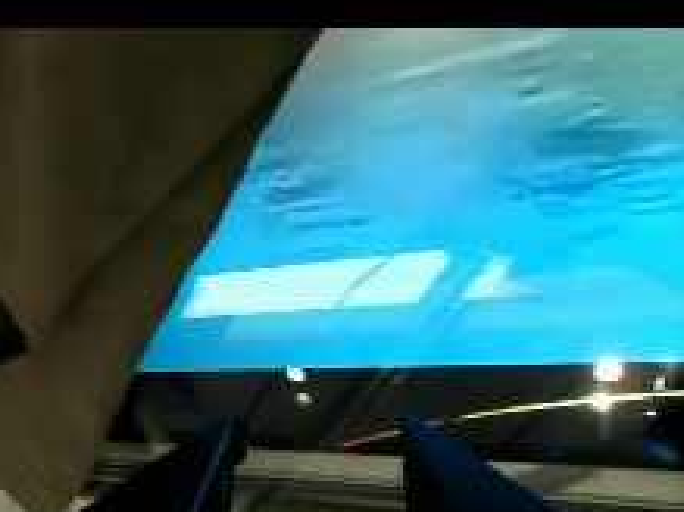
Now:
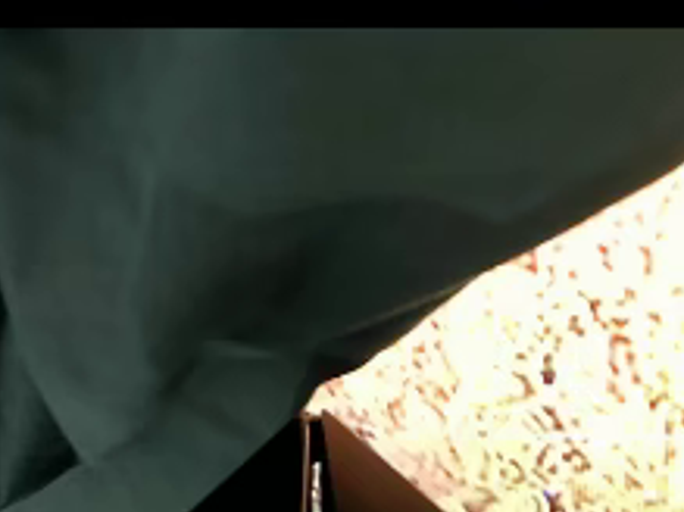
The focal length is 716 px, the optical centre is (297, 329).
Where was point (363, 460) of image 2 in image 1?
on the gripper
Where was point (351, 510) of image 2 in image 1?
on the gripper
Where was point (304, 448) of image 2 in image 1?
on the gripper
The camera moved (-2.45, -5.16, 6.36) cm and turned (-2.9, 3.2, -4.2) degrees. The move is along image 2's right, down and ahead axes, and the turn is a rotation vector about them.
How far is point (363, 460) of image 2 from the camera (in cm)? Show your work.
Match in image 1: it moves with the camera, so can't triangulate
Depth ≈ 13.5 cm
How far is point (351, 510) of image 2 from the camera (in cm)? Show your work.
Match in image 1: it moves with the camera, so can't triangulate
Depth ≈ 11.5 cm
